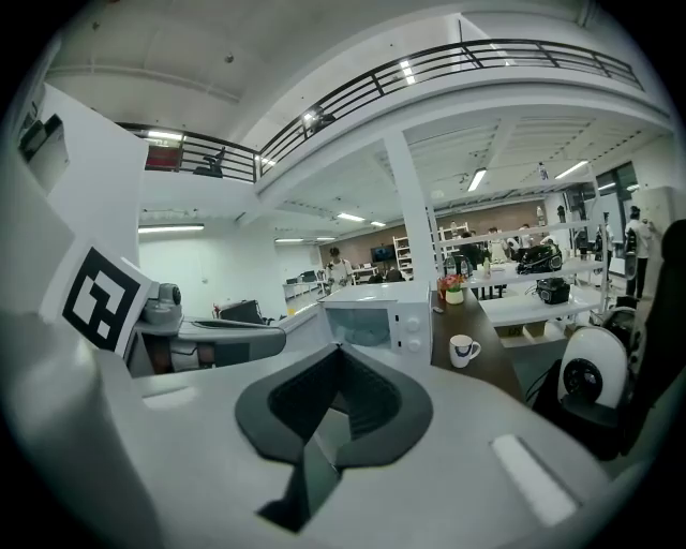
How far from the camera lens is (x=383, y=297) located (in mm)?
547

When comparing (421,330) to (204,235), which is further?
(204,235)

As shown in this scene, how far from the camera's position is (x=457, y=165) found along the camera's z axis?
7.669ft

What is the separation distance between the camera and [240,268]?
336.4 cm

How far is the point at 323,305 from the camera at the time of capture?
655 millimetres

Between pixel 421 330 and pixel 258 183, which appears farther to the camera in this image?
pixel 258 183

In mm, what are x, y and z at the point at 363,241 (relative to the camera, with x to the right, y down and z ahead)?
(801, -1104, 5857)

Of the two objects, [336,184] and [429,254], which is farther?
[336,184]

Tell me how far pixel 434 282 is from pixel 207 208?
11.481ft

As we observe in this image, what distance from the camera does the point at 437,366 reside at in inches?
17.81

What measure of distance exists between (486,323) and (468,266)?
106.1 centimetres

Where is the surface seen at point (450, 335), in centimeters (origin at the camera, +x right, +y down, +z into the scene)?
(47.4, 27.6, 60.6)

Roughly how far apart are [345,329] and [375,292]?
256mm

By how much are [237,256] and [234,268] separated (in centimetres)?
28.6

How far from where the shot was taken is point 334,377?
0.10 metres

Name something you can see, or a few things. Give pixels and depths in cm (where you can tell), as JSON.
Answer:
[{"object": "cup", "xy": [463, 349], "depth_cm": 39.4}, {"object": "microwave", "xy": [378, 323]}]

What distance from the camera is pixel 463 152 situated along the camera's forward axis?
75.46 inches

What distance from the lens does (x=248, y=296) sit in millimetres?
3426
